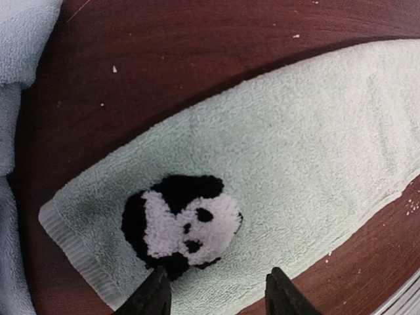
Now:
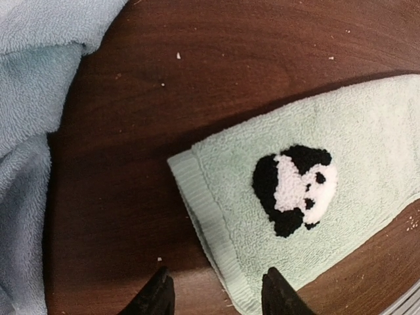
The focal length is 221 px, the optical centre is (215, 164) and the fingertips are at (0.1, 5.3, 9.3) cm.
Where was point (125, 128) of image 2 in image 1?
[73, 158]
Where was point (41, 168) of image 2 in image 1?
[7, 208]
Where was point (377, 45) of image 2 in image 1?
[353, 13]
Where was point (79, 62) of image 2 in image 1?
[20, 98]
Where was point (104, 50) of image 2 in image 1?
[44, 79]
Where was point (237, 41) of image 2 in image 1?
[177, 38]
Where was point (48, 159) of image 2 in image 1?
[11, 198]
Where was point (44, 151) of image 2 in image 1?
[5, 192]
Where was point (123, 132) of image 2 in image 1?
[72, 162]
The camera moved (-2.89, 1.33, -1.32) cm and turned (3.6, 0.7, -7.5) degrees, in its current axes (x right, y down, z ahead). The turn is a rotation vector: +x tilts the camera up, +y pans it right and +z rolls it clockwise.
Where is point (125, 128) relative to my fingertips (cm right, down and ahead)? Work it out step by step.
Same point in image 1: (73, 158)
Lens distortion: too large to triangulate
Estimated depth ≈ 12.0 cm
Right of the camera ≈ -5.2 cm
Down from the camera ≈ -2.0 cm
Offset = (right, down, depth) − fingertips = (-5.2, -2.0, 12.0) − (0.1, 5.3, 9.3) = (-5.3, -7.3, 2.7) cm
If I closed now, would that point be between the fingertips? no
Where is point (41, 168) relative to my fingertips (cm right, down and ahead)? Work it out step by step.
Same point in image 1: (7, 208)
Lens distortion: too large to triangulate
Estimated depth ≈ 10.0 cm
Right of the camera ≈ -10.0 cm
Down from the camera ≈ 0.2 cm
Offset = (right, down, depth) − fingertips = (-10.0, 0.2, 10.0) − (0.1, 5.3, 9.3) = (-10.1, -5.1, 0.7) cm
If I closed now, would that point be between the fingertips? no
